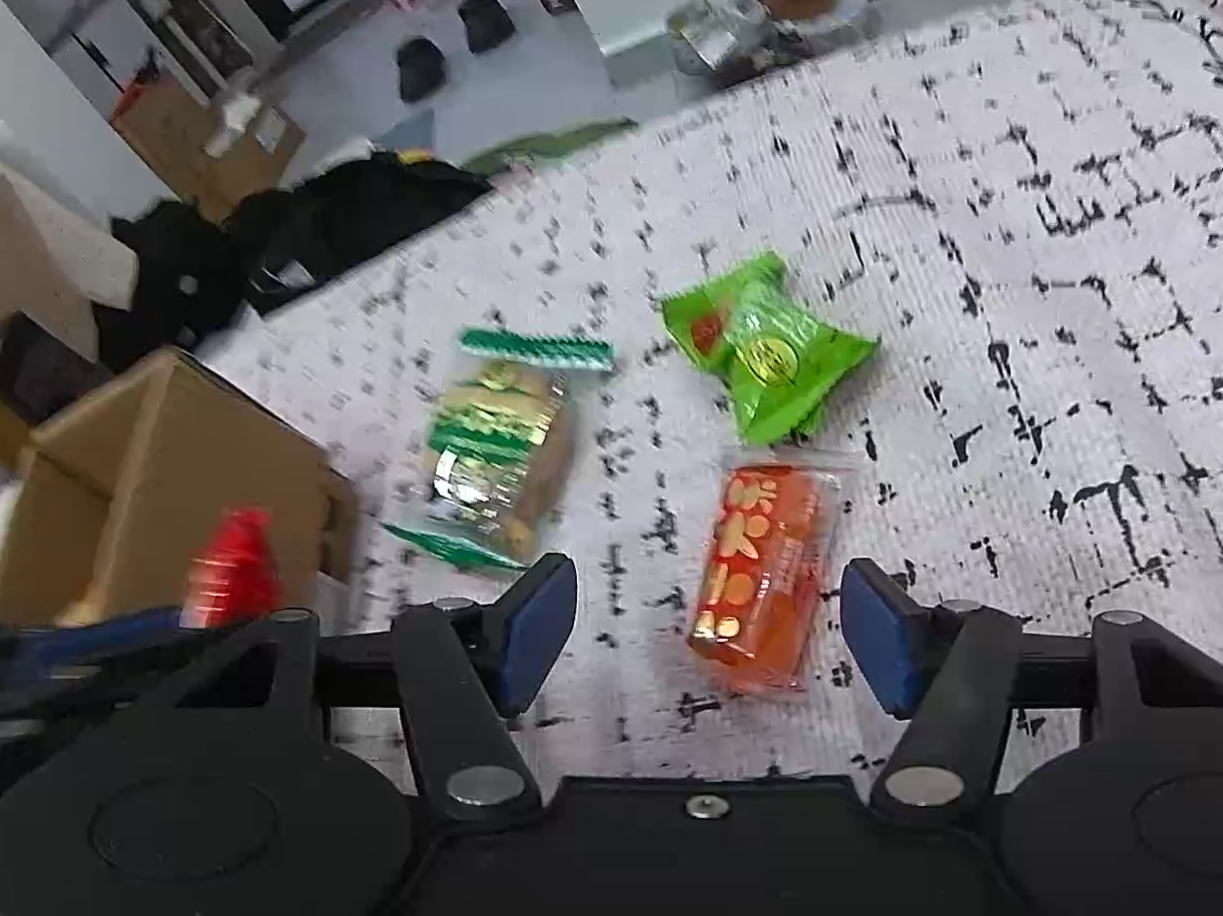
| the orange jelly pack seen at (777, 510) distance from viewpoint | 17.6 centimeters |
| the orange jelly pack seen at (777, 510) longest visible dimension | 5.7 centimeters |
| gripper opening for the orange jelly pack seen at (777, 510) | 2.9 centimeters |
